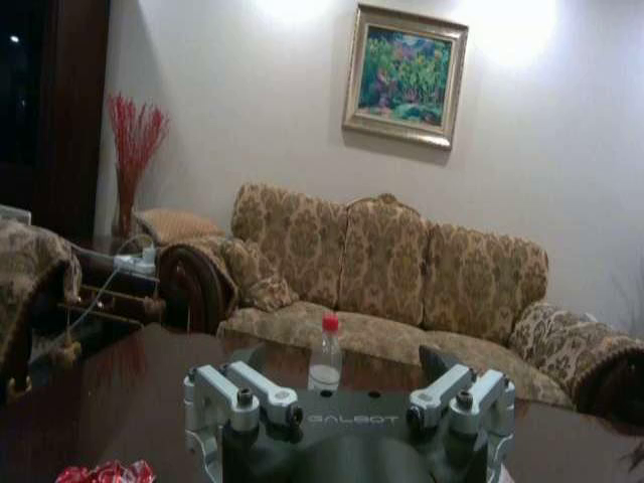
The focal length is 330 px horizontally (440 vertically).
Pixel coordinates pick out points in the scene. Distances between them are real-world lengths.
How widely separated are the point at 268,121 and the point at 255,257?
976mm

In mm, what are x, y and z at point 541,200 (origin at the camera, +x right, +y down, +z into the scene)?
(1562, -241, 2360)

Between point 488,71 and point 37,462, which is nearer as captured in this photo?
point 37,462

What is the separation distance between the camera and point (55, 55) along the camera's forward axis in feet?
6.73

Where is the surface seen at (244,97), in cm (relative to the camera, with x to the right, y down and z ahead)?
(-61.6, -82.6, 242.8)

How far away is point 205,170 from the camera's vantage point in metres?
2.46

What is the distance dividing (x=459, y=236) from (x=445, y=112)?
28.61 inches

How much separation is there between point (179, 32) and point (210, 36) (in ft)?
0.79

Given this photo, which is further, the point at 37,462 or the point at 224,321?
the point at 224,321

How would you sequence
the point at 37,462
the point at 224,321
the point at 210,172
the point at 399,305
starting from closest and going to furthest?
the point at 37,462
the point at 224,321
the point at 399,305
the point at 210,172

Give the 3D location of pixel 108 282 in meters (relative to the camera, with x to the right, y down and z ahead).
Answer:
(-1.080, 0.138, 1.602)

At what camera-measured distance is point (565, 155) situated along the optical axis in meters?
2.34

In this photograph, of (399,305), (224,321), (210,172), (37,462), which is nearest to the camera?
(37,462)

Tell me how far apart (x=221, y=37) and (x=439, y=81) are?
5.288 feet

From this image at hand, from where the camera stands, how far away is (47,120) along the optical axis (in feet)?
6.79

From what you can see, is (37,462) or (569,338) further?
(569,338)

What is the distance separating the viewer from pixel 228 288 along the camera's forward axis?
1.61 meters

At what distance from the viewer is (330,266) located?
2.10 m

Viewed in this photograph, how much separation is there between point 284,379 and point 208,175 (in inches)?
74.05

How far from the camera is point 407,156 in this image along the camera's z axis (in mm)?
2397

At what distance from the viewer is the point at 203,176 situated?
8.079 feet

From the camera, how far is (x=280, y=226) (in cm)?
211.9

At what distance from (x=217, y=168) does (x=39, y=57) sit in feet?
3.82
